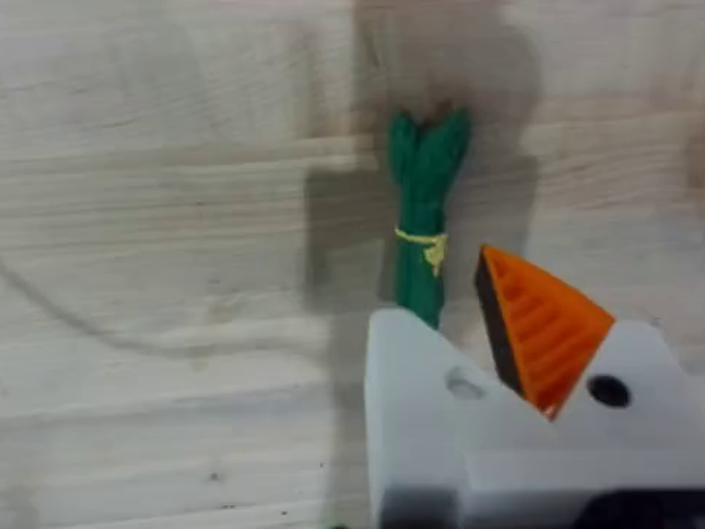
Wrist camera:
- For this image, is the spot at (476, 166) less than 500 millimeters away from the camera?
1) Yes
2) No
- 1
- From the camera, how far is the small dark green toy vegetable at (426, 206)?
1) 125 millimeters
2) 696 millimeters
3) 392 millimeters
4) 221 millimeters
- 4
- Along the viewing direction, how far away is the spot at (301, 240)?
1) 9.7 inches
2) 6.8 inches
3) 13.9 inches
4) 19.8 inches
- 1
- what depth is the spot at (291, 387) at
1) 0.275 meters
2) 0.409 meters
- 1
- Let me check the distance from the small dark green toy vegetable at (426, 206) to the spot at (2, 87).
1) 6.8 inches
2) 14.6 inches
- 1
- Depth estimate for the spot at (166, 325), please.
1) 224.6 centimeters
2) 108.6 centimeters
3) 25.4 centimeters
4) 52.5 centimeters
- 3
